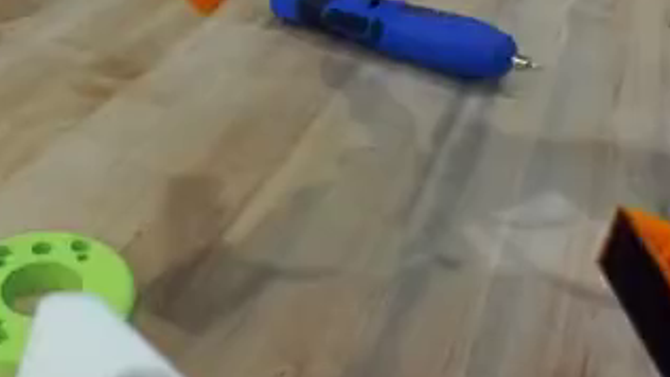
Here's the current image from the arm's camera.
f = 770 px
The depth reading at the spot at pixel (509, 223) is 487 millimetres.
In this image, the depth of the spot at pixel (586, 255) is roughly 473 millimetres.
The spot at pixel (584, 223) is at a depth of 498 millimetres.
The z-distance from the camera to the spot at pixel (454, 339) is 399 millimetres.
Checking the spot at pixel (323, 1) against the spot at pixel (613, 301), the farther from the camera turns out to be the spot at pixel (323, 1).
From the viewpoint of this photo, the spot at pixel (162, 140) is 504 millimetres away.
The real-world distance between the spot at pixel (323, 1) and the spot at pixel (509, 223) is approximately 263 millimetres.
